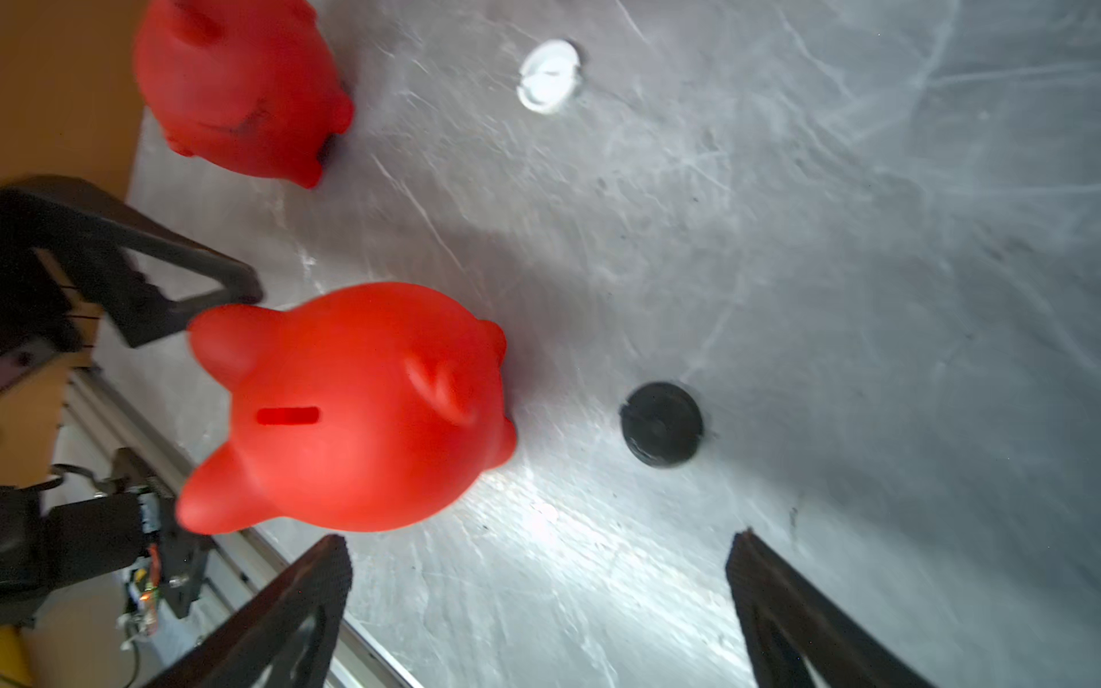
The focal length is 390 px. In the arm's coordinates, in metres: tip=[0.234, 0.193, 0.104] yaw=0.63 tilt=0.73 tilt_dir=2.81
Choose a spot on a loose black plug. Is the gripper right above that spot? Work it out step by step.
Loose black plug: at (661, 423)
Going straight down, the gripper lands at: (634, 478)
Offset right in the picture ≈ 0.014 m
Offset up in the picture ≈ 0.024 m
Picture right, in the arm's axes = (cos(yaw), sin(yaw)) = (cos(0.63), sin(0.63)) = (0.808, 0.589)
Picture up, in the arm's axes = (-sin(yaw), cos(yaw)) = (-0.589, 0.808)
Move = offset right × picture right + offset up × picture up = 0.014 × (0.808, 0.589) + 0.024 × (-0.589, 0.808) = (-0.003, 0.028) m
Target = tip + move = (0.234, 0.193) + (-0.003, 0.028) = (0.231, 0.221) m
Distance to move = √((-0.003)² + 0.028²) = 0.028 m
Lined up (within 0.02 m)? 0.028 ≥ 0.02, so no
